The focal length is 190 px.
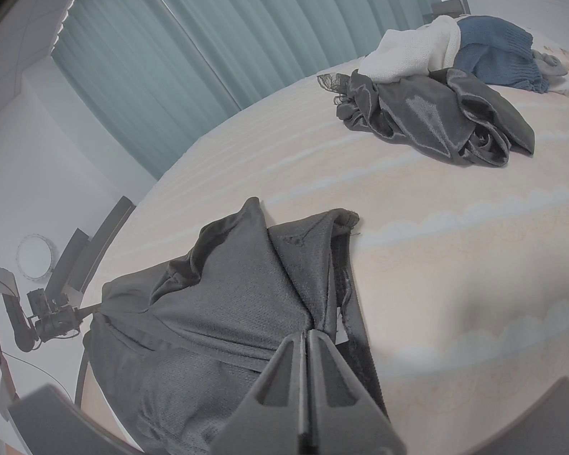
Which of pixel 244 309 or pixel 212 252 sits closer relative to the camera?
pixel 244 309

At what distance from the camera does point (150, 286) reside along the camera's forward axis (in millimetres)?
213

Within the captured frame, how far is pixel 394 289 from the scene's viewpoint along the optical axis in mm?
88

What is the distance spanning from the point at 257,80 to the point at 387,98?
1.49 metres

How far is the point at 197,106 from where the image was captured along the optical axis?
1449 mm

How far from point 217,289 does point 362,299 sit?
0.11 meters

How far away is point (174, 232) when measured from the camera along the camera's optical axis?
0.31m

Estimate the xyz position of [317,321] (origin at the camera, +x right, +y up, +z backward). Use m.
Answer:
(0.017, -0.050, -0.091)

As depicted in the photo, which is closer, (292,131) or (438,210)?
(438,210)

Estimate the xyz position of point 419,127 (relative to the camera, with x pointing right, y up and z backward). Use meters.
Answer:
(0.116, 0.091, -0.129)

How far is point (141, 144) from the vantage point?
5.989 feet

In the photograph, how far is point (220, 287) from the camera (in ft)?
0.47

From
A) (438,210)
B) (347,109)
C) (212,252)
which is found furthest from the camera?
(347,109)

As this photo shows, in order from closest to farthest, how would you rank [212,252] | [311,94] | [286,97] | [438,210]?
[438,210]
[212,252]
[311,94]
[286,97]

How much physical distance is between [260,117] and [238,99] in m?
1.09

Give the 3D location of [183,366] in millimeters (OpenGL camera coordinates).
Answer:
(-82, -106, -114)

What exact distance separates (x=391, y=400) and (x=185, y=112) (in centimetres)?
211.0

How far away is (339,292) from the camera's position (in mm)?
100

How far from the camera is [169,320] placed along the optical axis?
150 mm

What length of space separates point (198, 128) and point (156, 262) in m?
1.81

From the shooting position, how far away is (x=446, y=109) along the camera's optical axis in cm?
10.6

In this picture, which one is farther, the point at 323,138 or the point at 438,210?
the point at 323,138

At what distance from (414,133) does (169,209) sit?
1.668 feet
